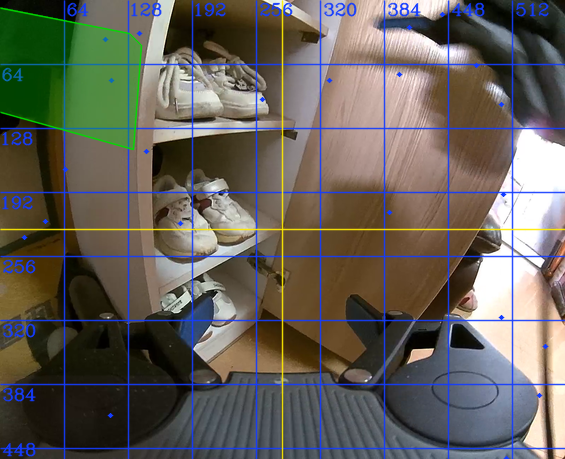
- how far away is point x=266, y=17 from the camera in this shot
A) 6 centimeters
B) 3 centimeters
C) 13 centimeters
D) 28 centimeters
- D)
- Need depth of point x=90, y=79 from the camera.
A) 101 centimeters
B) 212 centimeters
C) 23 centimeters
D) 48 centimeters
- C)
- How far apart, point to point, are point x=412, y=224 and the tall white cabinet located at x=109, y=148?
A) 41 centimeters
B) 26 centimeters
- A)
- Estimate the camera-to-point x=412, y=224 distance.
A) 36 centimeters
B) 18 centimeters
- A)
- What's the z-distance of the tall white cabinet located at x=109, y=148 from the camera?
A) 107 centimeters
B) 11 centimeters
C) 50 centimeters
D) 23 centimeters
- D)
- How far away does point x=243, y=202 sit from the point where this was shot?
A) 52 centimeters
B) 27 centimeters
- A)
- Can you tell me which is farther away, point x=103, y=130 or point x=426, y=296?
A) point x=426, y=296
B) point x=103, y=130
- A)
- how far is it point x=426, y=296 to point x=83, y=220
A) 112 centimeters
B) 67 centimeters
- B)
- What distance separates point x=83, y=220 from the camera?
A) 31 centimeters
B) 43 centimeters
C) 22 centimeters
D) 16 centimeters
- B)
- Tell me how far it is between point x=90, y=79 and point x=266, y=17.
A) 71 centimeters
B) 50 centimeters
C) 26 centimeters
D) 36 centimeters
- C)
